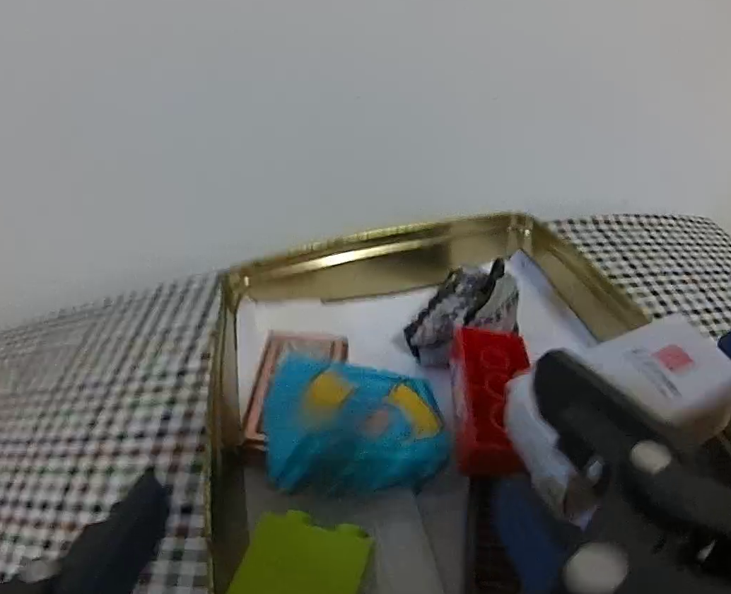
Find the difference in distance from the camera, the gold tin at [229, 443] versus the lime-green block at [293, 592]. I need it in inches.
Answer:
3.6 in
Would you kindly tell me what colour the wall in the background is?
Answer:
The wall is a pale greyish white.
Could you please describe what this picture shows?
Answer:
A gripper is over a tray of small items, including toy bricks and crumpled packets, on a checked tablecloth against a plain wall.
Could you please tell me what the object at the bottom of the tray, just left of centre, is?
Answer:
It looks like a toy building brick with studs on top.
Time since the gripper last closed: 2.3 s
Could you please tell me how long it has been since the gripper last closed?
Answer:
It has been 2.3 seconds since the gripper last closed.
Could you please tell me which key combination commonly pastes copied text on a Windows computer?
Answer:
Ctrl + V
